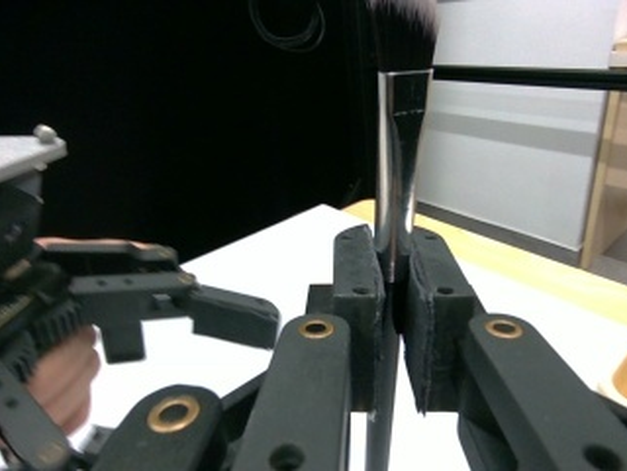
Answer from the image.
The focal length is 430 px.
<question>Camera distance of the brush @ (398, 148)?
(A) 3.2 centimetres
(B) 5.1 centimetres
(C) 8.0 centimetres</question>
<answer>C</answer>
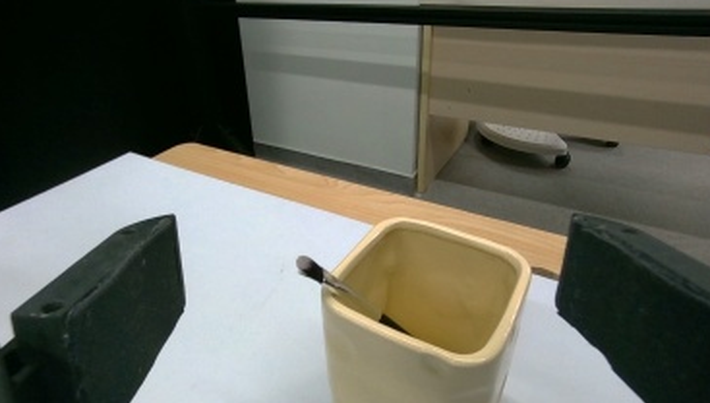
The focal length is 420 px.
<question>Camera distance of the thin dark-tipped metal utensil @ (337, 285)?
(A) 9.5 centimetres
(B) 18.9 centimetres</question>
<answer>B</answer>
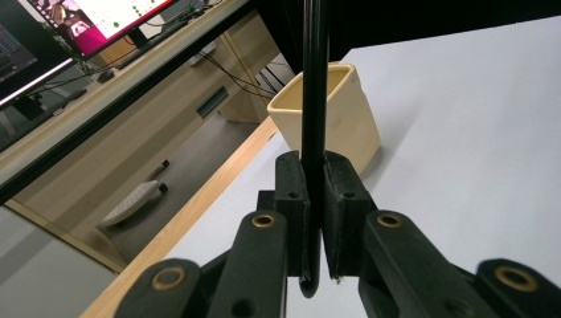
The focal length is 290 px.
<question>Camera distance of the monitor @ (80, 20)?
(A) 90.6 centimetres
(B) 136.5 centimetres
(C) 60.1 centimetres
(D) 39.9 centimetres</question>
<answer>B</answer>
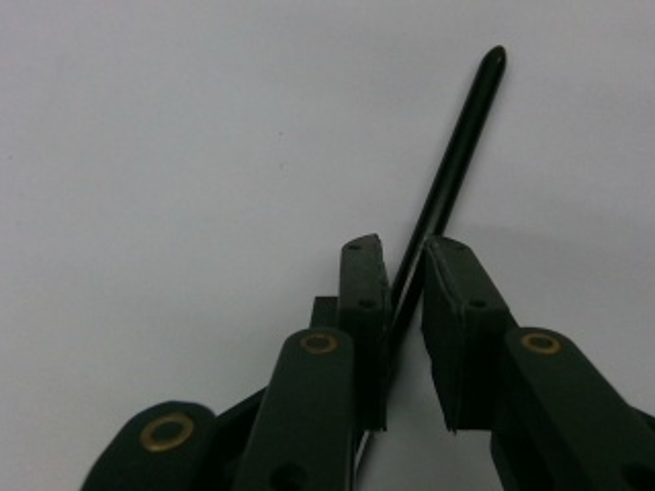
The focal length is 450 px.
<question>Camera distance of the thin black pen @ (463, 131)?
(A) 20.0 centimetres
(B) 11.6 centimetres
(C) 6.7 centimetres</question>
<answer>B</answer>
